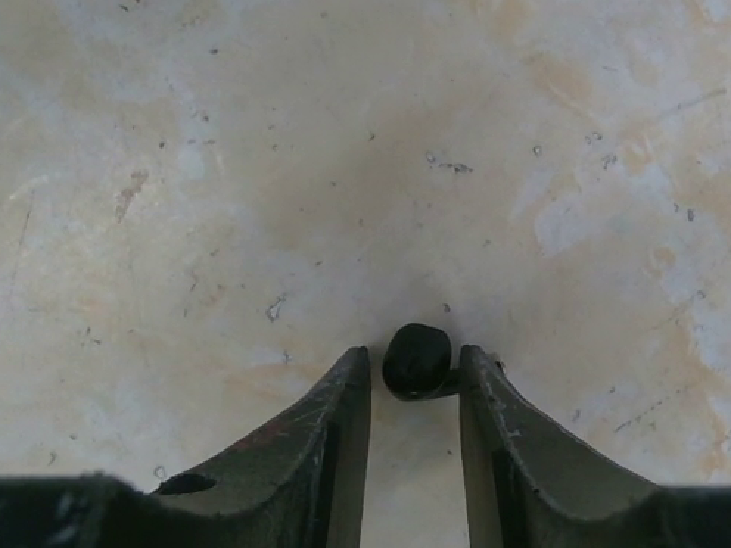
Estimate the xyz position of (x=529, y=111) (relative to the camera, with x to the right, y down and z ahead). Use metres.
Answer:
(0.039, -0.039, 0.148)

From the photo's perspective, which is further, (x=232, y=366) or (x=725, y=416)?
(x=725, y=416)

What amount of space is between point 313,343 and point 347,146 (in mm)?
46

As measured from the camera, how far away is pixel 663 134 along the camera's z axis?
0.15 metres

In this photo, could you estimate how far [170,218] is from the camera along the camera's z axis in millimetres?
141

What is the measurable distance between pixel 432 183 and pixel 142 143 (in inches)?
2.48

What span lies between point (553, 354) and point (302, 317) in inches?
2.54

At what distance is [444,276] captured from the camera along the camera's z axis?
15.2 cm

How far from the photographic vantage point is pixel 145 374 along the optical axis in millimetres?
147

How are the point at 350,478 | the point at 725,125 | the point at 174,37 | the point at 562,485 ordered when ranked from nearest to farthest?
1. the point at 562,485
2. the point at 350,478
3. the point at 174,37
4. the point at 725,125

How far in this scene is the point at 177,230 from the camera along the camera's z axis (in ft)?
0.47

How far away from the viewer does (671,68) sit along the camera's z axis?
0.15 m

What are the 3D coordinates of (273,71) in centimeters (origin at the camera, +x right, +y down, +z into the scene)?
(-1.9, -4.3, 13.8)

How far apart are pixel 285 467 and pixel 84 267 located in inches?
3.19

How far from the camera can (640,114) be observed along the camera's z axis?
152mm

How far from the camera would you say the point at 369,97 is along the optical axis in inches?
5.60

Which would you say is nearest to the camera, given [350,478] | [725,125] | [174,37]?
[350,478]

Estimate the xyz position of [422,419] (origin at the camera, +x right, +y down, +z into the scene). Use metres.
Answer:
(0.014, 0.036, 0.159)

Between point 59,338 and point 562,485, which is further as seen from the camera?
point 59,338

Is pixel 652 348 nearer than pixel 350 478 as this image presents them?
No

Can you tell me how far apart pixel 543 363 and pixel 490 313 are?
2.1 centimetres

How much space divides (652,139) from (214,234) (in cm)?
10.8

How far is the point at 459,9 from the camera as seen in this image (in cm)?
14.1
